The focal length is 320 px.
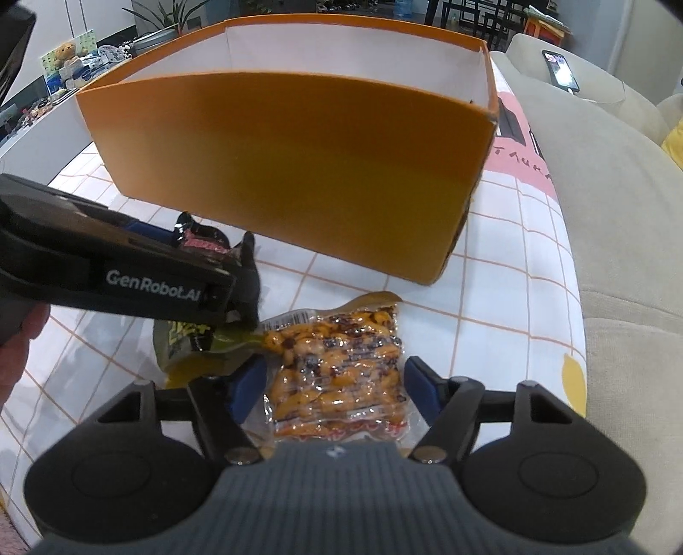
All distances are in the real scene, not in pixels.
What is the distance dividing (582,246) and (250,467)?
1.054ft

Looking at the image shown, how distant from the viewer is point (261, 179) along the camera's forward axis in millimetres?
168

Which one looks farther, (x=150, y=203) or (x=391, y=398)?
(x=150, y=203)

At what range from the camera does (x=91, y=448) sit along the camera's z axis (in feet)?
0.153

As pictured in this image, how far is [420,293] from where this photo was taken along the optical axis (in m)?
0.188

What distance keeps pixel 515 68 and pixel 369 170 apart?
0.866 meters

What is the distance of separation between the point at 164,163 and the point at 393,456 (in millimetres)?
218

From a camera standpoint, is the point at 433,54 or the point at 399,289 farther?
the point at 433,54

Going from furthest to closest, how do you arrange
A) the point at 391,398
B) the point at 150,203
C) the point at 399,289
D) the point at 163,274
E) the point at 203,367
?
the point at 150,203 → the point at 399,289 → the point at 203,367 → the point at 391,398 → the point at 163,274

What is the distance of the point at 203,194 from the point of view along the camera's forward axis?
0.198m

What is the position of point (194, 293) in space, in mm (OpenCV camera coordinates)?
(-51, 2, 107)

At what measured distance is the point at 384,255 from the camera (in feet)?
0.596

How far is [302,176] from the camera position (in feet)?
0.512

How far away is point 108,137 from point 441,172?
0.238 meters

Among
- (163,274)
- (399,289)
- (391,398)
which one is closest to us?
(163,274)

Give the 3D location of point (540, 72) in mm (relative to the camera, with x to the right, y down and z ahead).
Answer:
(537, -569, 570)

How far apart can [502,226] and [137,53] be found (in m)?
1.879

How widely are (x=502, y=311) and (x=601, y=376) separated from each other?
0.355ft

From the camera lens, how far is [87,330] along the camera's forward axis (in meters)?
0.168

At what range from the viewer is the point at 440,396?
9.5cm

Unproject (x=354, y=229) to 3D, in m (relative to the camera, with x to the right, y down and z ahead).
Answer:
(0.010, -0.032, 0.174)

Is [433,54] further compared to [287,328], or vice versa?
[433,54]

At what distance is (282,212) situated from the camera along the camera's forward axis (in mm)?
185
